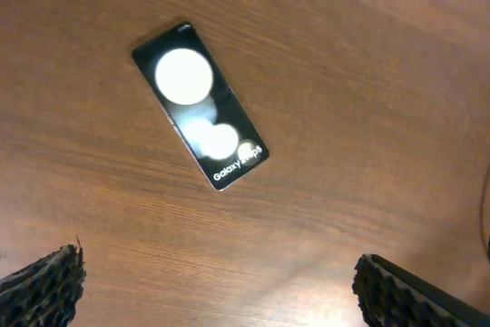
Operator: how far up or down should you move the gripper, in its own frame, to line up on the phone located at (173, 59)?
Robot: 3.6 centimeters up
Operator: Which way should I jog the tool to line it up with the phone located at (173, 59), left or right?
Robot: left
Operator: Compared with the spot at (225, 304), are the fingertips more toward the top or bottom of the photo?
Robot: top
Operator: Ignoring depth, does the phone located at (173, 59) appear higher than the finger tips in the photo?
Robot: yes
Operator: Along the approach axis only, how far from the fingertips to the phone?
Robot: approximately 24.3 centimeters
